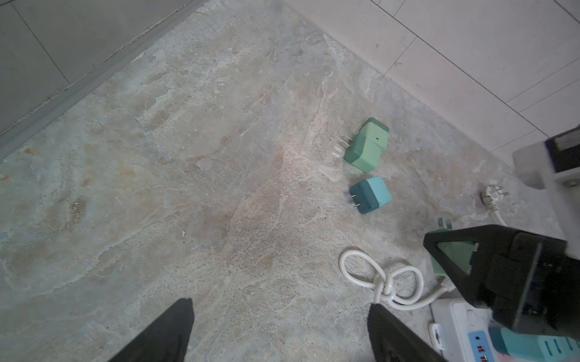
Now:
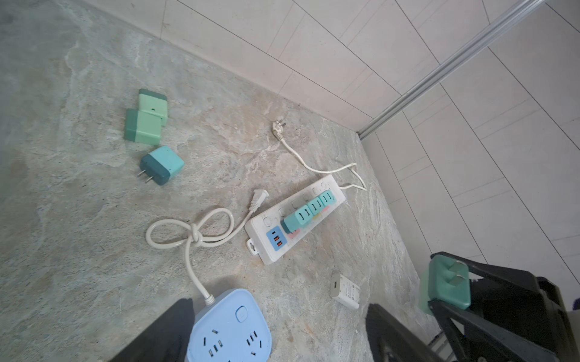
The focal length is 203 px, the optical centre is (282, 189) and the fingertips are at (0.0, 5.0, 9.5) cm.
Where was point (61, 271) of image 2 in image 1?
[279, 257]
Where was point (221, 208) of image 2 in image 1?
[413, 268]
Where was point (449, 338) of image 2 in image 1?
out of view
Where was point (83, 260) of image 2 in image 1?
[293, 255]
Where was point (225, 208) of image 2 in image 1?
[418, 269]
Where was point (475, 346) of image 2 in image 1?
out of view
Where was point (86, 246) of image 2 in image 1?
[298, 244]
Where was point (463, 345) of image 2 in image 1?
out of view
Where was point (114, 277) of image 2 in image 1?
[309, 286]
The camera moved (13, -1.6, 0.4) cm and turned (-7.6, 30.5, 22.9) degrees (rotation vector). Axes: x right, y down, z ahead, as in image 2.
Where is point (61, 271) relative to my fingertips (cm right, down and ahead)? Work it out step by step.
Match in image 1: (279, 257)
Lens distortion: small
Corrected for the turn = (279, 257) rotated by (7.6, -30.5, -22.9) degrees = (190, 253)
Parallax in x = 190 − 61 = 129 px
Pixels from centre = 190 − 282 = -92 px
Depth = (focal length × move right − pixels from centre × move ahead) ÷ parallax = (203 × 13 − (-92) × 0.4) ÷ 129 = (2639 − (-36.8)) ÷ 129 = 2675.8 ÷ 129 = 20.7 cm
Right of the camera ≈ -22.6 cm
Down from the camera ≈ 7.8 cm
From the fingertips = (right, down, depth) − fingertips = (-22.6, 7.8, 20.7) − (0.0, 5.0, 9.5) = (-22.6, 2.8, 11.2) cm
Would closing now pinch that exact spot? no
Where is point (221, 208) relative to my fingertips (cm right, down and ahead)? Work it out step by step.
Match in image 1: (413, 268)
Lens distortion: small
Corrected for the turn = (413, 268) rotated by (7.6, -30.5, -22.9) degrees = (302, 201)
Parallax in x = 302 − 221 = 81 px
Pixels from centre = 302 − 282 = 20 px
Depth = (focal length × move right − pixels from centre × move ahead) ÷ parallax = (203 × 13 − 20 × 0.4) ÷ 81 = (2639 − 8) ÷ 81 = 2631 ÷ 81 = 32.5 cm
Right of the camera = (x − centre x) × depth ÷ focal length = (221 − 282) × 32.5 ÷ 203 = -9.8 cm
Down from the camera = (y − centre y) × depth ÷ focal length = (208 − 189) × 32.5 ÷ 203 = 3.0 cm
From the fingertips = (right, down, depth) − fingertips = (-9.8, 3.0, 32.5) − (0.0, 5.0, 9.5) = (-9.8, -2.0, 23.0) cm
Would closing now pinch that exact spot? no
